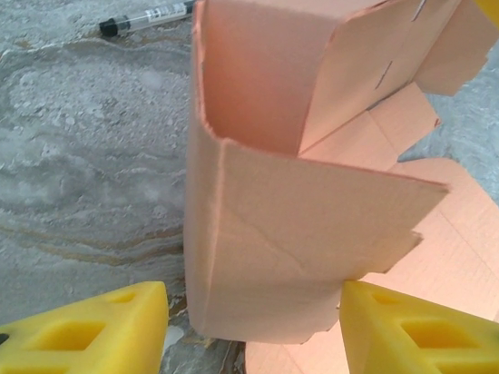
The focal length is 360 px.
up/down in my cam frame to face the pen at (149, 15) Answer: Up
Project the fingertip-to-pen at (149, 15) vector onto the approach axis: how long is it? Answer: ~14.6 cm
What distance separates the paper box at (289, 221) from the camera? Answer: ~7.2 cm
